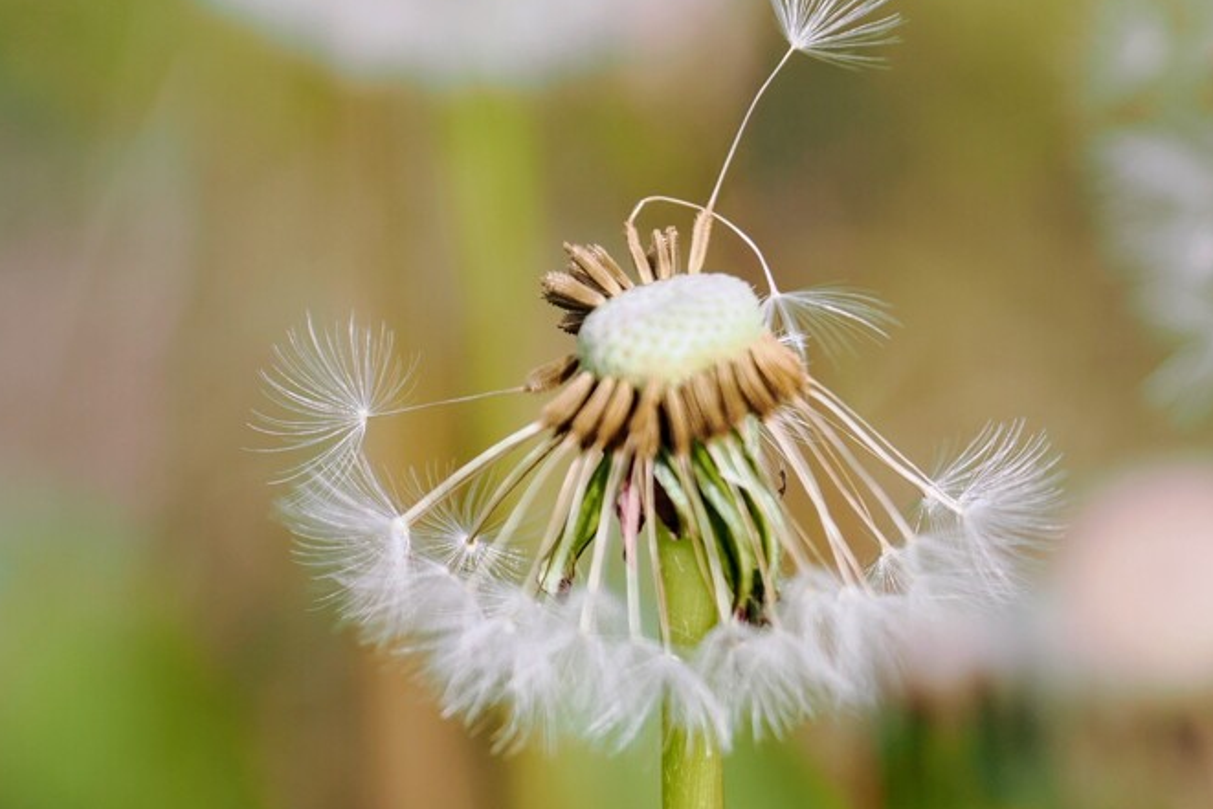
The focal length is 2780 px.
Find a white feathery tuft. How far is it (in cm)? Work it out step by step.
Position in the image: (630, 668)
Endpoints: (347, 619), (1012, 584)
Span in pixels = sqrt((1012 - 347)^2 + (619 - 584)^2) = 666 px
Real span: about 3.2 cm
Distance = focal length * real span / span in pixels = 2780 * 3.2 / 666 = 13.4 cm
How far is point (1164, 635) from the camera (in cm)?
18.6
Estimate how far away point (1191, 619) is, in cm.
18.8
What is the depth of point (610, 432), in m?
0.129
